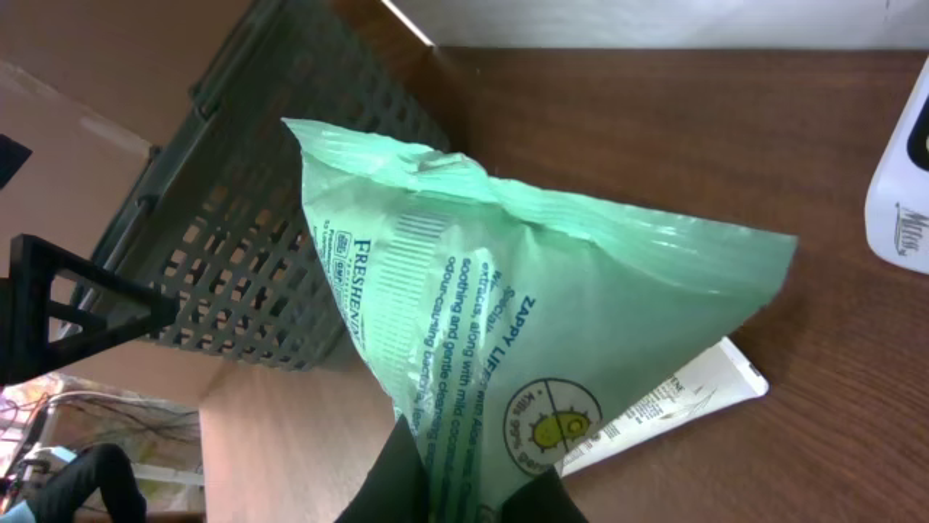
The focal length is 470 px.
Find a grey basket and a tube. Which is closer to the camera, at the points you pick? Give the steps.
Grey basket: at (205, 238), depth ≈ 44.1 cm
Tube: at (717, 379), depth ≈ 27.7 cm
Depths: 27.7 < 44.1
Closer to the camera: tube
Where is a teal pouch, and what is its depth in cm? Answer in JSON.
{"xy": [533, 298], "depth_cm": 7.2}
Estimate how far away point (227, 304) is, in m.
0.478
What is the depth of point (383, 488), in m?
0.063
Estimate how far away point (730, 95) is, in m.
0.384
